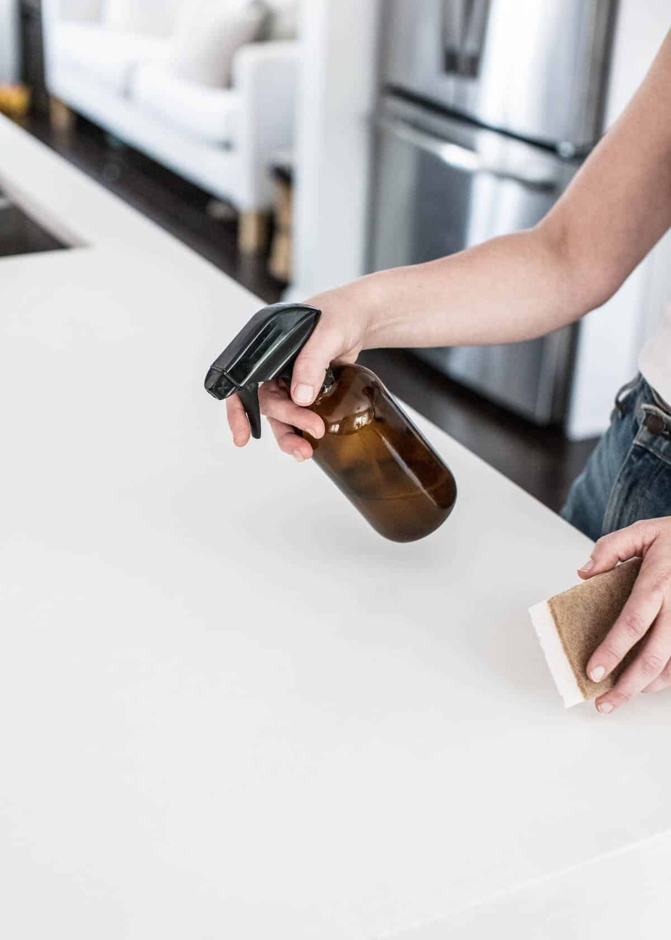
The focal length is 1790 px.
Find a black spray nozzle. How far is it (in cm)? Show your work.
Location: (261, 355)
Edges: (222, 399), (305, 304)
Size in pixels = sqrt((305 - 222)^2 + (399 - 304)^2) = 126 px
Physical size ≈ 8.3 cm
Depth = focal length * physical size / size in pixels = 1790 * 8.3 / 126 = 117.9 cm
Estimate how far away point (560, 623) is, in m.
1.142
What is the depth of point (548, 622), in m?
1.144
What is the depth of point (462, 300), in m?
1.336
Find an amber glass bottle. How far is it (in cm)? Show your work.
Location: (379, 457)
Edges: (332, 369), (429, 532)
Size in pixels = sqrt((429 - 332)^2 + (532 - 369)^2) = 190 px
Physical size ≈ 12.9 cm
Depth = focal length * physical size / size in pixels = 1790 * 12.9 / 190 = 121.5 cm
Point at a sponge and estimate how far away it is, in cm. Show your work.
Location: (584, 630)
Edges: (565, 705), (632, 558)
Size in pixels = sqrt((632 - 565)^2 + (705 - 558)^2) = 162 px
Physical size ≈ 10.3 cm
Depth = focal length * physical size / size in pixels = 1790 * 10.3 / 162 = 113.8 cm
